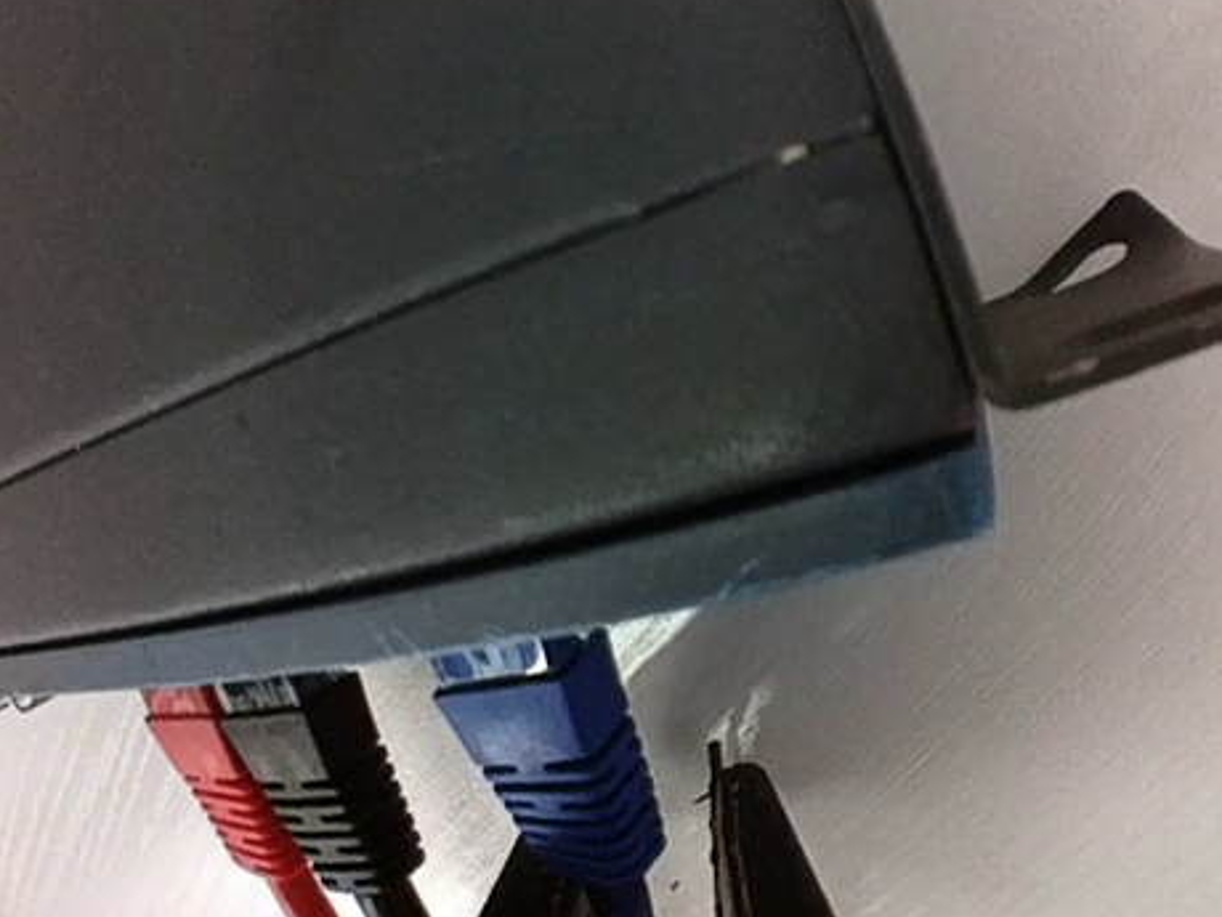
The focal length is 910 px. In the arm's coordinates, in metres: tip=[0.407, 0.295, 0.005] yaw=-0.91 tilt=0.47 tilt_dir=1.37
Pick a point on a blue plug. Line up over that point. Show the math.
Blue plug: pixel (551, 761)
Going straight down, the gripper lands at: (669, 779)
Gap right in the picture ≈ 0.000 m
Gap up in the picture ≈ 0.021 m
Picture right, in the arm's axes = (cos(yaw), sin(yaw)) = (cos(-0.91), sin(-0.91)) = (0.614, -0.790)
Picture up, in the arm's axes = (-sin(yaw), cos(yaw)) = (0.790, 0.614)
Move = gap right · picture right + gap up · picture up = 0.000 · (0.614, -0.790) + 0.021 · (0.790, 0.614) = (0.017, 0.013) m
Goal = tip + move = (0.407, 0.295) + (0.017, 0.013) = (0.424, 0.308) m
Length of the move = √(0.017² + 0.013²) = 0.021 m
Already lined up (within 0.02 m)? 0.021 ≥ 0.02, so no
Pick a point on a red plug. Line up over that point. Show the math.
Red plug: pixel (224, 761)
Going straight down, the gripper lands at: (669, 779)
Gap right in the picture ≈ -0.038 m
Gap up in the picture ≈ 0.011 m
Picture right, in the arm's axes = (cos(yaw), sin(yaw)) = (cos(-0.91), sin(-0.91)) = (0.614, -0.790)
Picture up, in the arm's axes = (-sin(yaw), cos(yaw)) = (0.790, 0.614)
Move = gap right · picture right + gap up · picture up = -0.038 · (0.614, -0.790) + 0.011 · (0.790, 0.614) = (-0.015, 0.037) m
Goal = tip + move = (0.407, 0.295) + (-0.015, 0.037) = (0.392, 0.332) m
Length of the move = √((-0.015)² + 0.037²) = 0.040 m
Already lined up (within 0.02 m)? 0.040 ≥ 0.02, so no
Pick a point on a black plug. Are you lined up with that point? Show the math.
Black plug: pixel (344, 769)
Going straight down, the gripper lands at: (669, 779)
Gap right in the picture ≈ -0.023 m
Gap up in the picture ≈ 0.014 m
Picture right, in the arm's axes = (cos(yaw), sin(yaw)) = (cos(-0.91), sin(-0.91)) = (0.614, -0.790)
Picture up, in the arm's axes = (-sin(yaw), cos(yaw)) = (0.790, 0.614)
Move = gap right · picture right + gap up · picture up = -0.023 · (0.614, -0.790) + 0.014 · (0.790, 0.614) = (-0.003, 0.027) m
Goal = tip + move = (0.407, 0.295) + (-0.003, 0.027) = (0.404, 0.322) m
Length of the move = √((-0.003)² + 0.027²) = 0.027 m
Lined up (within 0.02 m)? 0.027 ≥ 0.02, so no
